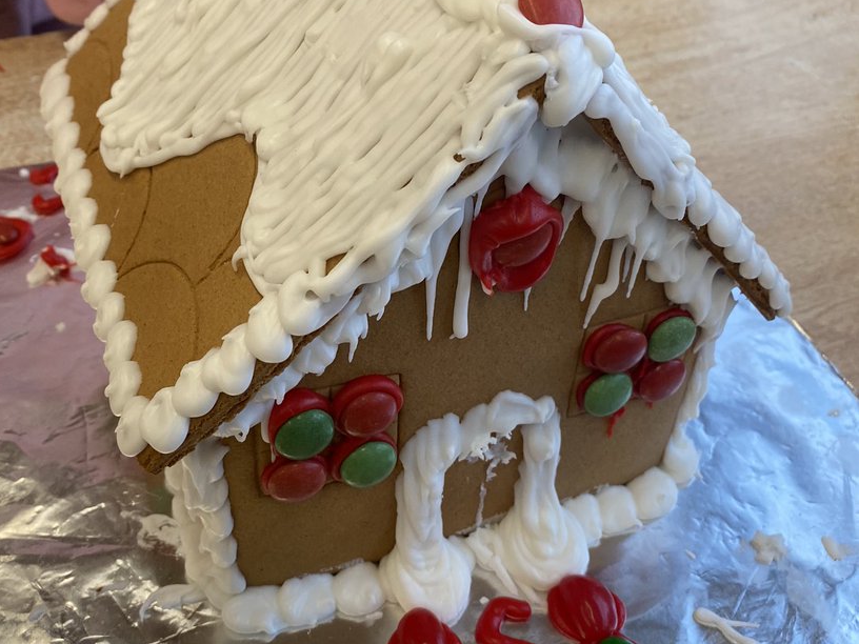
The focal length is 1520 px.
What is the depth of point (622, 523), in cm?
40.6
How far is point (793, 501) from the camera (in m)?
0.414
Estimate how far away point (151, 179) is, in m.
0.369
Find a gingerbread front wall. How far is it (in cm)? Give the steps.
Location: (456, 389)
Endpoints: (240, 541), (664, 295)
Span in the image = √((664 - 240)² + (541 - 295)²) = 490 px
Actual span ≈ 11.7 cm
Distance = focal length · actual span / span in the image = 1520 · 11.7 / 490 = 36.3 cm
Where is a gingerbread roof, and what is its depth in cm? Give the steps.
Location: (360, 100)
Endpoints: (57, 65), (683, 141)
Span in the image = √((683 - 57)² + (141 - 65)²) = 631 px
Actual span ≈ 13.7 cm
Distance = focal length · actual span / span in the image = 1520 · 13.7 / 631 = 33.0 cm
